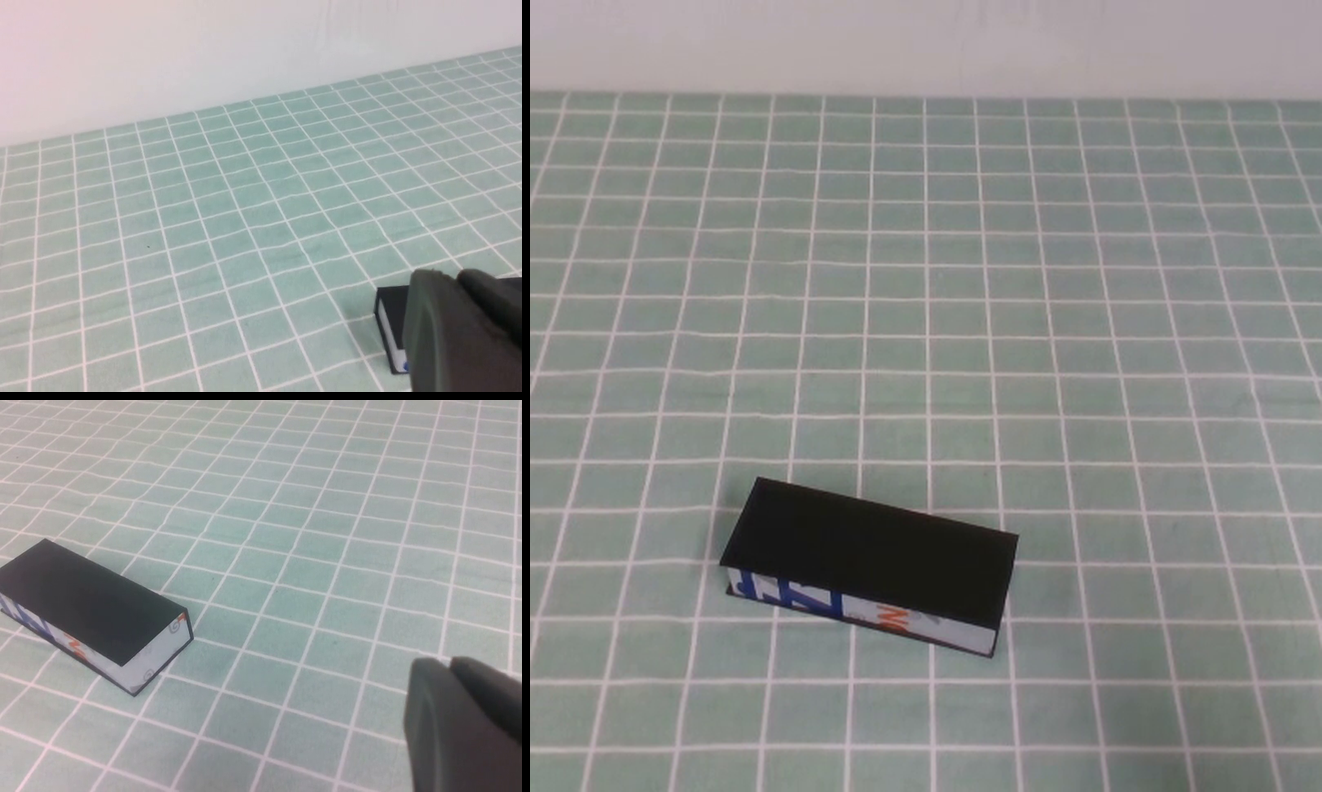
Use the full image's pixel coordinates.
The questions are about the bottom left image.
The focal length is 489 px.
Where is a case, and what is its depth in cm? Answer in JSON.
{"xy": [90, 608], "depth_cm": 38.5}
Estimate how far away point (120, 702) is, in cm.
36.5
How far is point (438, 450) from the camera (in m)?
0.602
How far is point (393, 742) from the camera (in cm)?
32.7
